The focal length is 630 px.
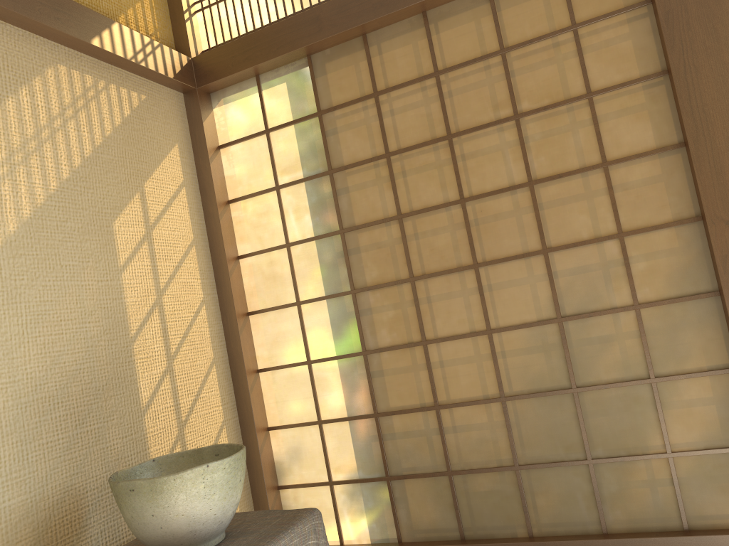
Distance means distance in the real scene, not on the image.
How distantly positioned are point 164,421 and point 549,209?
1.57 meters

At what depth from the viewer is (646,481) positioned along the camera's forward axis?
2.13 m

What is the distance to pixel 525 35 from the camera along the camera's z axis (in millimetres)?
2283

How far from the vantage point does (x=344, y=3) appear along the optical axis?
97.0 inches

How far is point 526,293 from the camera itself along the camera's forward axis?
89.8 inches

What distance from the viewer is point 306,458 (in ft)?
8.63

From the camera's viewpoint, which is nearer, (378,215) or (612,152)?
(612,152)

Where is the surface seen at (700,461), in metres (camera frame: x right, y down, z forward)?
(1.10, 0.62, 2.06)

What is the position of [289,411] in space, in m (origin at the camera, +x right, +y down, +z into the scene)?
(-0.32, 0.59, 2.66)

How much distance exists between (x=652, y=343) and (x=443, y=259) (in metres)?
0.78

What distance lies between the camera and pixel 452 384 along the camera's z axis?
239cm

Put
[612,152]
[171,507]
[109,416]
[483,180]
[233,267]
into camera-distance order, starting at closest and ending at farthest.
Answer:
1. [171,507]
2. [109,416]
3. [612,152]
4. [483,180]
5. [233,267]

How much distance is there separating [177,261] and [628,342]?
5.58 ft

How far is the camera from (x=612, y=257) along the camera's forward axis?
2168 mm

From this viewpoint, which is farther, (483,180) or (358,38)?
(358,38)

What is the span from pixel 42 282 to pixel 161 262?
548 millimetres

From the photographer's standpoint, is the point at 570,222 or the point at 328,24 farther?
the point at 328,24

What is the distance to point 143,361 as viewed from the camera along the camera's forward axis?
7.28ft

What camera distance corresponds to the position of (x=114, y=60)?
235cm

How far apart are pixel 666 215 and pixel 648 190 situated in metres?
0.10

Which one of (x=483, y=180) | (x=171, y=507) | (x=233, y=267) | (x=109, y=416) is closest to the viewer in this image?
(x=171, y=507)

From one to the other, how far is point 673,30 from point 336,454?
196 centimetres

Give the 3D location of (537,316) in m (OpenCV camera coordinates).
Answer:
(0.62, 0.16, 2.27)
